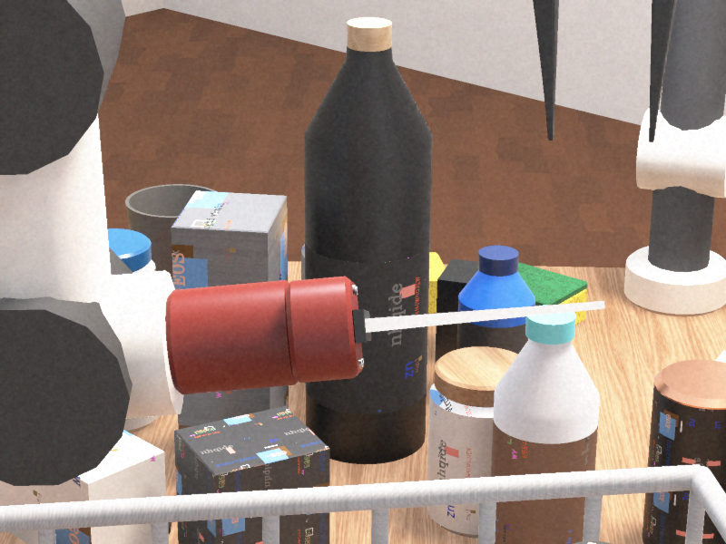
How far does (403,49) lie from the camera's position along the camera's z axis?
15.352 feet

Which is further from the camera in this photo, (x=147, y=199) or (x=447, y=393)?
(x=147, y=199)

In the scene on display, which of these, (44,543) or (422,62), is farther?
(422,62)

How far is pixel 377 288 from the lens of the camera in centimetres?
120.7

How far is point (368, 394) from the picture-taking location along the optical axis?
1.237 metres

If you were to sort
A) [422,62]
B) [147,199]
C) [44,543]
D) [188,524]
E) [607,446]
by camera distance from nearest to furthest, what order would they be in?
[44,543], [188,524], [607,446], [147,199], [422,62]

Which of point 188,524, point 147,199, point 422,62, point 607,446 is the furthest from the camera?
point 422,62

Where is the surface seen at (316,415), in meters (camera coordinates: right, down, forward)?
(-0.033, 0.103, 1.264)

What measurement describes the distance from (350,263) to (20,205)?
368 millimetres

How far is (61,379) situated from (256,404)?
1.027ft

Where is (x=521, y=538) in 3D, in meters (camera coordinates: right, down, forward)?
(0.098, 0.165, 1.094)

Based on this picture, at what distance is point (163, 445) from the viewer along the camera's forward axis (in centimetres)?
128.2

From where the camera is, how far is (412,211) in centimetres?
119.8

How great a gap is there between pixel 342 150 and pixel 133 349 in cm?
30.9

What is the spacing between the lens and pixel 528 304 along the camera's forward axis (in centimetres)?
131.3

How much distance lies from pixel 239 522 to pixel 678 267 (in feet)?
1.897

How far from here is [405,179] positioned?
3.888 feet

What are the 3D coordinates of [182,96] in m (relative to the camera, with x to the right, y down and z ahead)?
(-0.452, -0.441, 4.426)

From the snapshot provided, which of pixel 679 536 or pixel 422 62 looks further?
pixel 422 62

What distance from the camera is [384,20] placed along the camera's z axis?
3.896ft

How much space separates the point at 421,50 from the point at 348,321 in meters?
3.809

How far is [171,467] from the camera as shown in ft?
4.107

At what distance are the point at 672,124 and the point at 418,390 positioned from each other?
36.8cm
